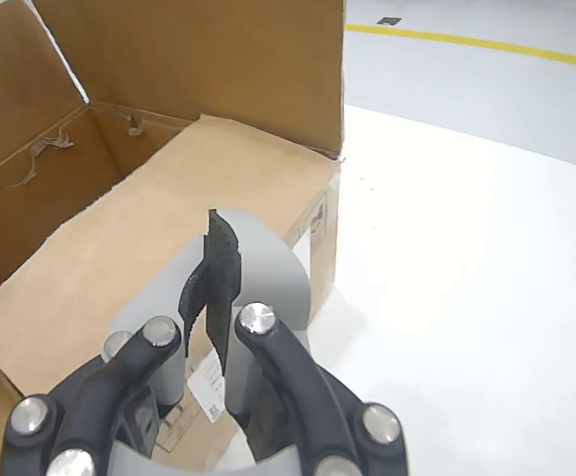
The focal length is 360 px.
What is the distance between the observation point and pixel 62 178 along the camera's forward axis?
0.357 m

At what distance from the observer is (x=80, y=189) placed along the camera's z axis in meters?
0.380

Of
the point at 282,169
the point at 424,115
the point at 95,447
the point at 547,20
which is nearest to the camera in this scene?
the point at 95,447

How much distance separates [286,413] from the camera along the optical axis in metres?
0.073

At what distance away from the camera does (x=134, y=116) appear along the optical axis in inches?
13.32

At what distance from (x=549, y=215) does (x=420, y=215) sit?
0.132 metres

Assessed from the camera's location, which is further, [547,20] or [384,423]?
[547,20]

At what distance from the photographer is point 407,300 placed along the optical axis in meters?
0.368

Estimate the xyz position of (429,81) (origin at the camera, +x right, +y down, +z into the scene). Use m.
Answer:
(0.671, -0.754, 1.871)

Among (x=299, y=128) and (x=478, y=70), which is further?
(x=478, y=70)

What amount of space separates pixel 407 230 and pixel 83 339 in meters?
0.353

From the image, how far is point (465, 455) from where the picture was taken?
281mm

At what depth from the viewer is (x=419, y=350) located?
0.335 metres

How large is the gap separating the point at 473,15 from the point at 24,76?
2754mm

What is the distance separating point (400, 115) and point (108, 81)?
1.573 metres

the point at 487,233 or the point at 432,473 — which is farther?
the point at 487,233

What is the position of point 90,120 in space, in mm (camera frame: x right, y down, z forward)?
(-225, -133, 365)

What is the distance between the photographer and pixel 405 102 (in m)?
1.769

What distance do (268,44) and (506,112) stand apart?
176.4 centimetres

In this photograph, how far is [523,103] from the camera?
171.3cm

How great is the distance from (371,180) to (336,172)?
245mm

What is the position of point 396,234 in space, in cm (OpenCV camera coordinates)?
(11.4, -0.2, 42.3)

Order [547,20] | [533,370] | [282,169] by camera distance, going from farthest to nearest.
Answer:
[547,20], [533,370], [282,169]
